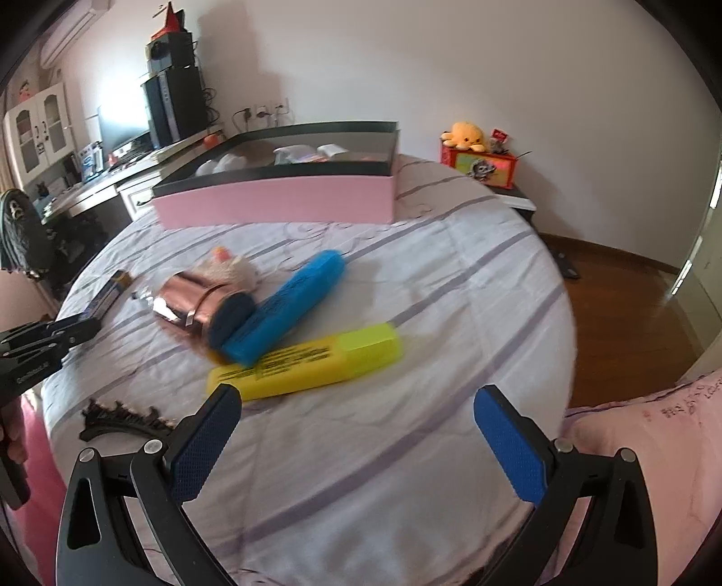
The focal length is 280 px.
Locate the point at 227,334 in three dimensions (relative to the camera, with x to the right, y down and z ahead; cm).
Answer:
(-6.8, 1.4, 13.7)

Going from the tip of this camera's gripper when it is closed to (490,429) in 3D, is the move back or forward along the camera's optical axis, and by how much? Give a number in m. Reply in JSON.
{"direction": "back", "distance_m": 0.041}

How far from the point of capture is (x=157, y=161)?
0.742 meters

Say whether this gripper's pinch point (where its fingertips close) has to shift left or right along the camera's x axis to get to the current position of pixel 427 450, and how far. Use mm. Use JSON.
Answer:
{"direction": "right", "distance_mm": 31}

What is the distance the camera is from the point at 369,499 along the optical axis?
9.4cm

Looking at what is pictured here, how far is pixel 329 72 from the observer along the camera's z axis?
92.5 centimetres

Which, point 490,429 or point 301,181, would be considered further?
point 301,181

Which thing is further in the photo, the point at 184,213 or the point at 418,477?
the point at 184,213

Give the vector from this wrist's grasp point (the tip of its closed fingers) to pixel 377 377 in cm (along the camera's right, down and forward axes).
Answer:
(1.0, -0.2, 0.8)

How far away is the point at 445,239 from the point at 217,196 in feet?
0.739

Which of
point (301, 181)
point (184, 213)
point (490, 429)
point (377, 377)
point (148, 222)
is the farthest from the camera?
point (148, 222)

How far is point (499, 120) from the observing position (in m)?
0.990

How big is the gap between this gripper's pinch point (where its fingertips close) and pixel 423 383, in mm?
33

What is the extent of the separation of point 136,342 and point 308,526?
0.569ft

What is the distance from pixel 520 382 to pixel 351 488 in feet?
0.333

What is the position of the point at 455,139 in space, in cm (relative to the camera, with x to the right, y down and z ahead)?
(42.1, -71.7, 96.6)

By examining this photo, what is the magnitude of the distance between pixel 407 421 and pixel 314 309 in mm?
88

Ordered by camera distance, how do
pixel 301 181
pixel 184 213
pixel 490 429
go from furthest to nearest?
1. pixel 184 213
2. pixel 301 181
3. pixel 490 429

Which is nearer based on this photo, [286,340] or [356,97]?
[286,340]

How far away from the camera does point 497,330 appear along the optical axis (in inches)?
5.97

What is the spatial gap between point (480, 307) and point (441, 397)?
6.9 centimetres

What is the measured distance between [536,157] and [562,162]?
18.5cm

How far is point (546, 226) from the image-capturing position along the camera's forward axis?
1.358m

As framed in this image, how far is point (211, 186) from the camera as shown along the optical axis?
23.7 cm

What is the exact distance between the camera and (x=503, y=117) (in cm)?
97.4

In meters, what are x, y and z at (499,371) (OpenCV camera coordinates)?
(0.077, 0.034, 0.133)

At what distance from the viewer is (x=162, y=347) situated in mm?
157
